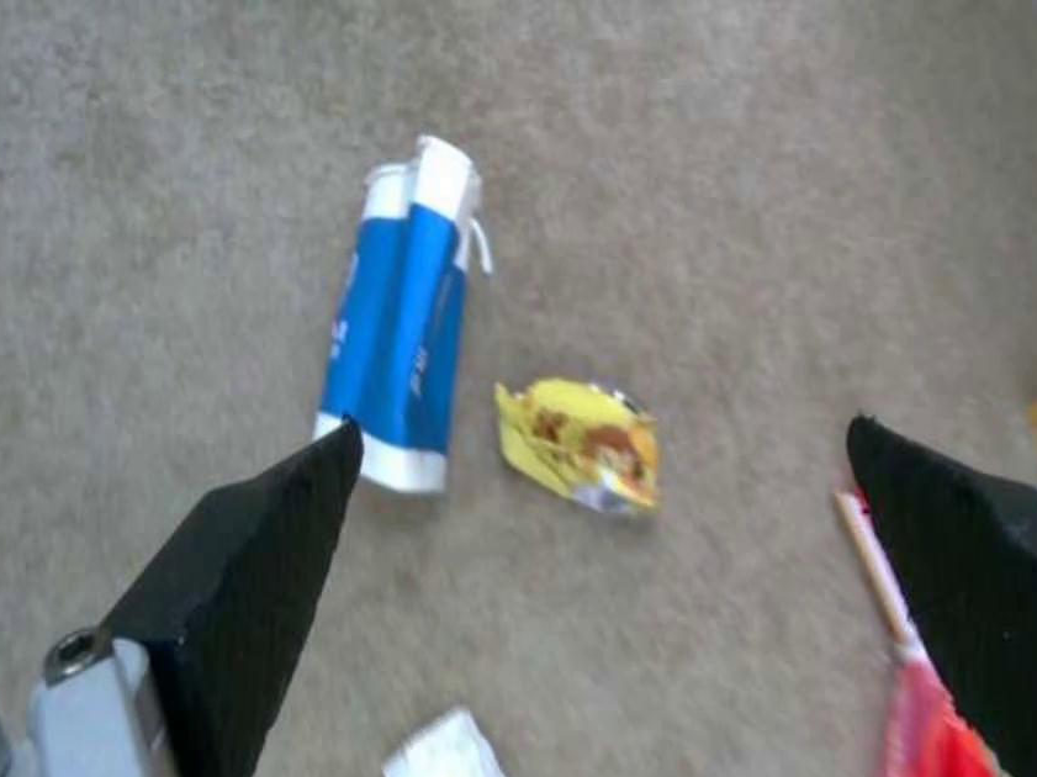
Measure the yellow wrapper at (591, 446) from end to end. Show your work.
Physical span ~ 9.3 cm
Opposite edges: (501, 446), (656, 446)
Apparent span = 656 - 501 = 155 px
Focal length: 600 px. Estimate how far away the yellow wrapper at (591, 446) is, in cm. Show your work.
Depth = focal length * physical span / apparent span = 600 * 9.3 / 155 = 36.0 cm
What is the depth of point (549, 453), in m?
0.33
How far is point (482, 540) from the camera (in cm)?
32.8
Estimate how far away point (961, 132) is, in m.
0.57
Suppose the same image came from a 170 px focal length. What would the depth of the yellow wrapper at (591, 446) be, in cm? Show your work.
Depth = focal length * physical span / apparent span = 170 * 9.3 / 155 = 10.2 cm
